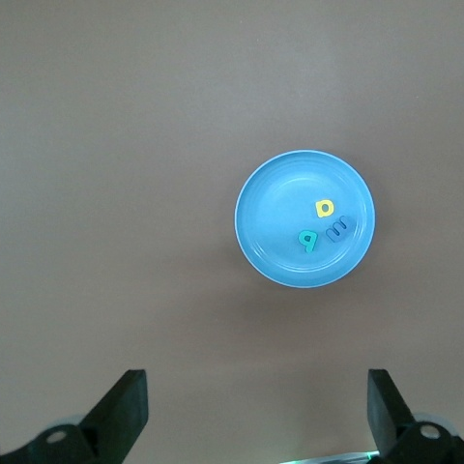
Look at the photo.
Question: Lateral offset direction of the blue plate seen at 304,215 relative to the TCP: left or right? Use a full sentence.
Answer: From the hand's current position, the blue plate seen at 304,215 is to the right.

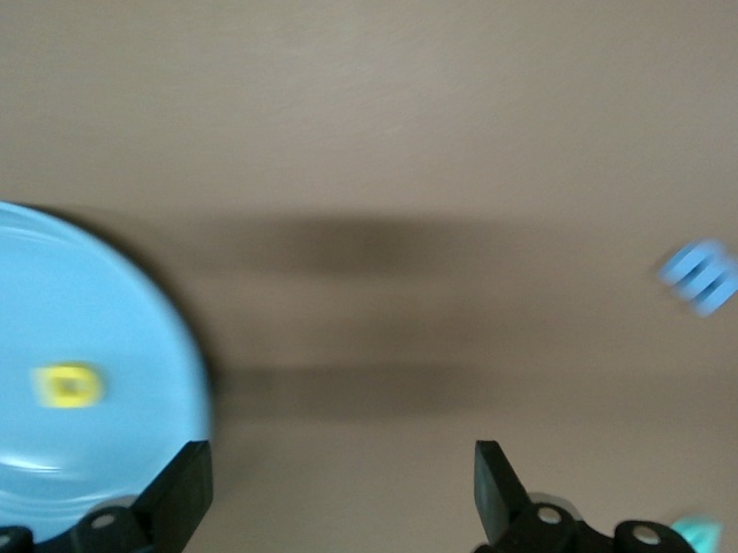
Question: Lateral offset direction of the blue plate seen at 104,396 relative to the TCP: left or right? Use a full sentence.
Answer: From the hand's current position, the blue plate seen at 104,396 is to the left.

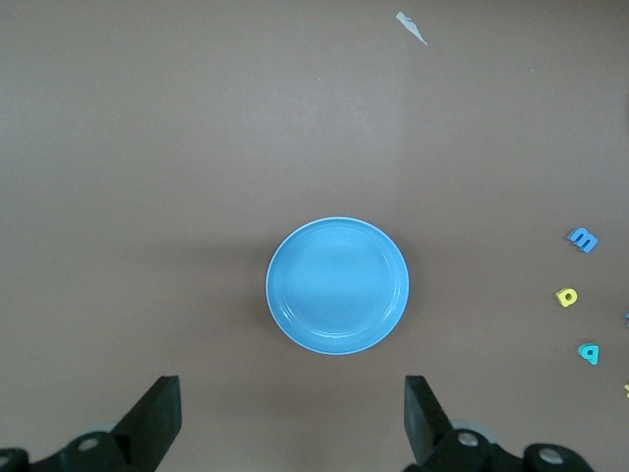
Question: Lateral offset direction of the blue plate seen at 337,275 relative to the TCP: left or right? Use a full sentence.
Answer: From the hand's current position, the blue plate seen at 337,275 is to the right.

